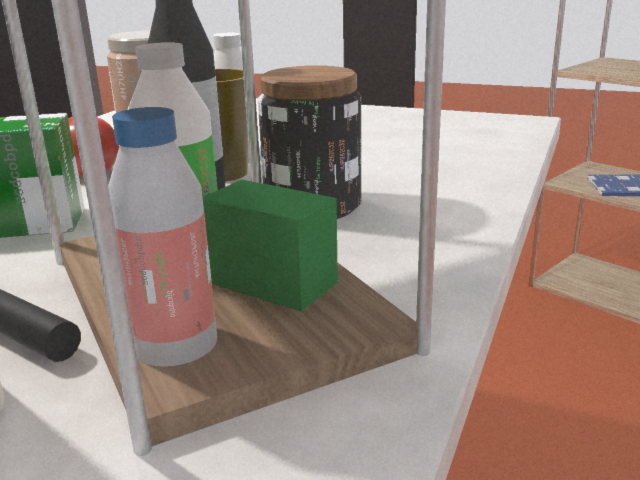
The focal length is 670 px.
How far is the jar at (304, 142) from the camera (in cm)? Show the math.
Actual size ≈ 8.6 cm
Opposite edges: (260, 143), (360, 141)
Apparent size = sqrt((360 - 260)^2 + (143 - 141)^2) = 100 px
Distance from the camera = focal length * actual size / apparent size = 670 * 8.6 / 100 = 57.6 cm
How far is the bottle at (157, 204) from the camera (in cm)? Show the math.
Actual size ≈ 13.7 cm
Opposite edges: (141, 108), (184, 363)
Apparent size = sqrt((184 - 141)^2 + (363 - 108)^2) = 259 px
Distance from the camera = focal length * actual size / apparent size = 670 * 13.7 / 259 = 35.4 cm
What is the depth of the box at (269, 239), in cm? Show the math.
Actual size ≈ 7.2 cm
Opposite edges: (258, 297), (280, 187)
Apparent size = sqrt((280 - 258)^2 + (297 - 187)^2) = 112 px
Distance from the camera = focal length * actual size / apparent size = 670 * 7.2 / 112 = 43.1 cm
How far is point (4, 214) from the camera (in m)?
0.57
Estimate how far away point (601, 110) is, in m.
4.02
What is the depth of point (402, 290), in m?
0.47
